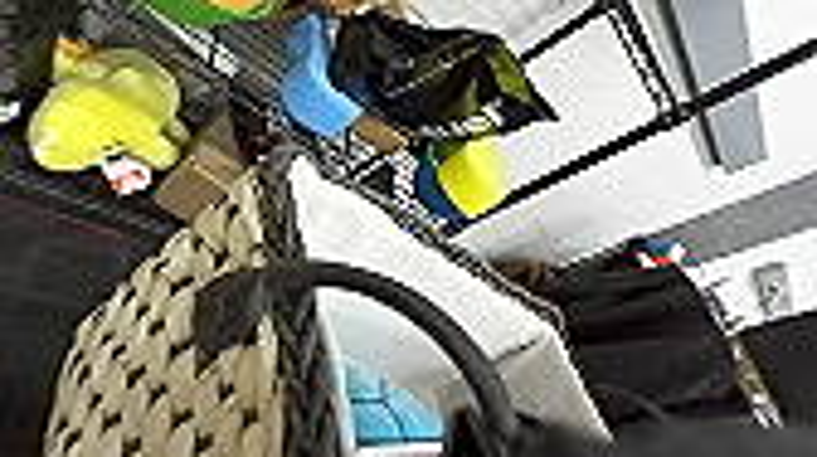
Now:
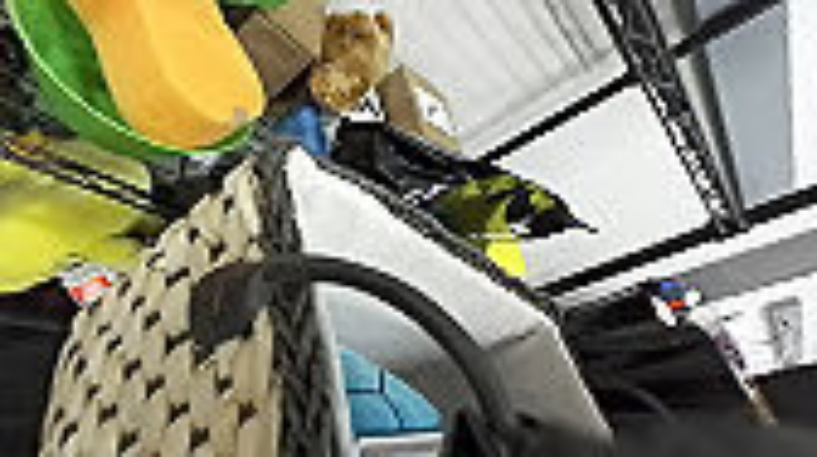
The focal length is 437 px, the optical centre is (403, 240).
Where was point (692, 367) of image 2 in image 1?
[670, 300]
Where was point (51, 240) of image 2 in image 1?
[100, 124]
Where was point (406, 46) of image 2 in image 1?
out of view
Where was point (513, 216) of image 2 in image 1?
[483, 98]
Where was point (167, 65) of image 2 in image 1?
out of view
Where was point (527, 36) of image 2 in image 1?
out of view
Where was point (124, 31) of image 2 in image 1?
out of view
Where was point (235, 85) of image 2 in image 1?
out of view
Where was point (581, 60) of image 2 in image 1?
out of view
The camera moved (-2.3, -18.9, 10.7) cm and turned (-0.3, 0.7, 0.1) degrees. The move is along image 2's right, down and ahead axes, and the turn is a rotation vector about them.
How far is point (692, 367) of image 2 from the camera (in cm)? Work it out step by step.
Match in image 1: (670, 300)
Lens distortion: small
Without the rotation = (670, 300) rotated by (0.3, -0.7, -0.1) degrees = (663, 297)
Parallax in y = 297 − 367 = -70 px
Pixels from centre = 297 − 240 = 57 px
Depth = (focal length × move down − pixels from centre × move ahead) ÷ parallax = (437 × (-18.9) − 57 × 10.7) ÷ (-70) = (-8259.3 − 609.9) ÷ (-70) = -8869.2 ÷ (-70) = 126.7 cm
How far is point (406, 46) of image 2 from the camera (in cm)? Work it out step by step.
Match in image 1: out of view, so can't triangulate
Depth by eye ≈ 76.2 cm
